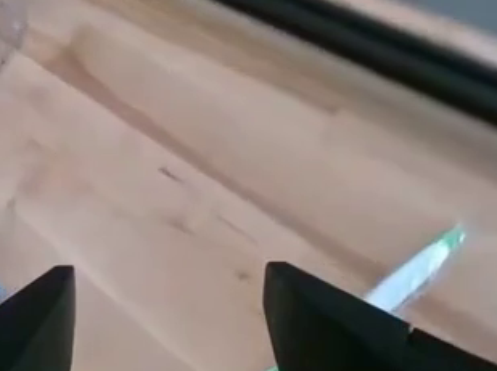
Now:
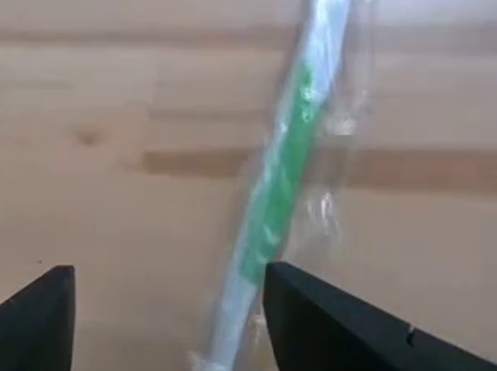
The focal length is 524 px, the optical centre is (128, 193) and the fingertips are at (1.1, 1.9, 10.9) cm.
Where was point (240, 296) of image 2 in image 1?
out of view
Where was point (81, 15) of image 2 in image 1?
[278, 193]
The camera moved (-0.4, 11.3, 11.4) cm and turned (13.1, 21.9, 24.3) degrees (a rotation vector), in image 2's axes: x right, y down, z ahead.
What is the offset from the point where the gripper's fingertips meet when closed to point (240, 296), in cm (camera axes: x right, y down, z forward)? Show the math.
Match in image 1: out of view, so can't triangulate
Depth by eye ≈ 12.3 cm
Right of the camera = (x - centre x) × depth / focal length = (240 - 128) × 12.3 / 524 = 2.6 cm
Down from the camera = (y - centre y) × depth / focal length = (296 - 193) × 12.3 / 524 = 2.4 cm
Offset = (right, down, depth) - fingertips = (2.6, 2.4, 12.3) - (1.1, 1.9, 10.9) = (1.5, 0.5, 1.4) cm
Between the fingers? maybe
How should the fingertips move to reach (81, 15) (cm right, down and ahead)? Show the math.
Match in image 1: (278, 193)
Lens distortion: small
Corrected for the turn = (278, 193) rotated by (-13.1, -21.9, -24.3) degrees = (92, 291)
Shift in y = 291 - 15 = 276 px
Pixels from centre = 291 - 193 = 98 px
Depth = (focal length × move down - pixels from centre × move ahead) / shift = (524 × 11.3 - 98 × 11.4) / 276 = (5921.2 - 1117.2) / 276 = 4804 / 276 = 17.4 cm
Right of the camera = (x - centre x) × depth / focal length = (81 - 128) × 17.4 / 524 = -1.6 cm
Down from the camera = (y - centre y) × depth / focal length = (15 - 193) × 17.4 / 524 = -5.9 cm
Offset = (right, down, depth) - fingertips = (-1.6, -5.9, 17.4) - (1.1, 1.9, 10.9) = (-2.7, -7.8, 6.5) cm
Between the fingers? no
